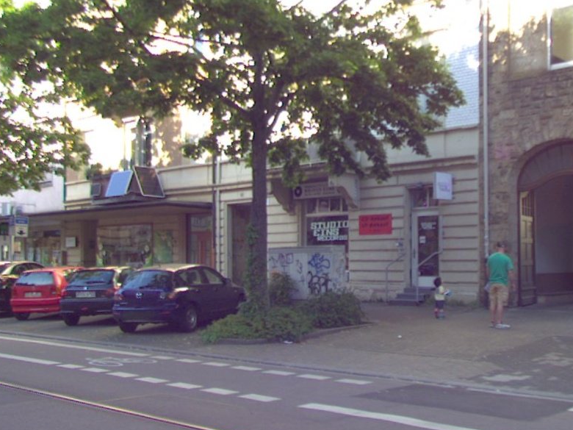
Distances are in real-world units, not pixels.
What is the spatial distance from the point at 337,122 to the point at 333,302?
3.78 metres

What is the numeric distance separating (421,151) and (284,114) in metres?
5.82

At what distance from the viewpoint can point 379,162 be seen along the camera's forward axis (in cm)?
1827

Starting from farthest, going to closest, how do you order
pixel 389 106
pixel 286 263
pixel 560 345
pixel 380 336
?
pixel 286 263
pixel 389 106
pixel 380 336
pixel 560 345

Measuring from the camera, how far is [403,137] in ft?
56.3

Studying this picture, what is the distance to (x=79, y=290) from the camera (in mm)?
18168

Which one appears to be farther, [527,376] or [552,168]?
[552,168]

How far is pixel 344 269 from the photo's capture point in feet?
54.6

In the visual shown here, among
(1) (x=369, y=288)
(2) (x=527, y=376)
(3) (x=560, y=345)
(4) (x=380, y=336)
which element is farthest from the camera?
(1) (x=369, y=288)

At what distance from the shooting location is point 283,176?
63.8ft

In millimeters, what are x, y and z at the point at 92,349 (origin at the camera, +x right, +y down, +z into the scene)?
(-3734, 2532, 14315)

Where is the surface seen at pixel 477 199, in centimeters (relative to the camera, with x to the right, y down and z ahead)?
(502, -40, 1894)

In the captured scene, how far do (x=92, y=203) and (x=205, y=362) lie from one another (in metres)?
21.2

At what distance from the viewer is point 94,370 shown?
35.9ft

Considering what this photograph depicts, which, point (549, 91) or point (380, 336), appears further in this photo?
point (549, 91)

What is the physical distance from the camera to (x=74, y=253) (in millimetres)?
33085

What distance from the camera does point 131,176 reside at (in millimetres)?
27865

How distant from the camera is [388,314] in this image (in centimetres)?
1762

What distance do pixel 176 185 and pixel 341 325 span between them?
561 inches

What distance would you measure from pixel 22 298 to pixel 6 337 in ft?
9.54

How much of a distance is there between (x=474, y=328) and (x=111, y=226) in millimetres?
19870

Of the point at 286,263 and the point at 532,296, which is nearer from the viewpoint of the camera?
the point at 286,263

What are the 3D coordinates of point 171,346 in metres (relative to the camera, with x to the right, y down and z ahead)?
(-2.19, 2.46, 14.14)
